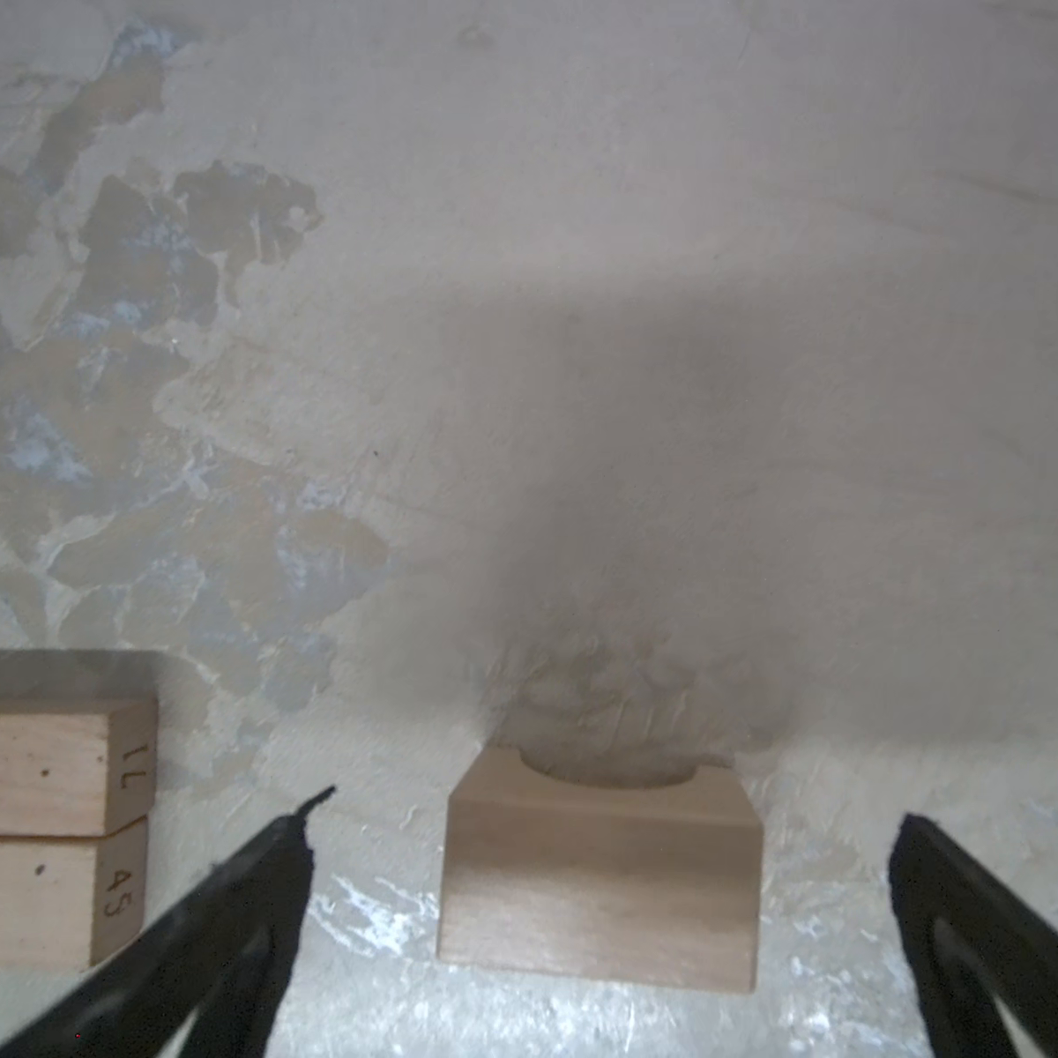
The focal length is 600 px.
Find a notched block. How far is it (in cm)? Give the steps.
Location: (599, 879)
Endpoints: (443, 849), (760, 884)
Span in pixels = sqrt((760 - 443)^2 + (884 - 849)^2) = 319 px
True span: about 6.0 cm
Depth = focal length * true span / span in pixels = 600 * 6.0 / 319 = 11.3 cm
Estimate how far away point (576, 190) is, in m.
0.15
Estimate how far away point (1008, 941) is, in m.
0.07
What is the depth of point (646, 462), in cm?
14.5
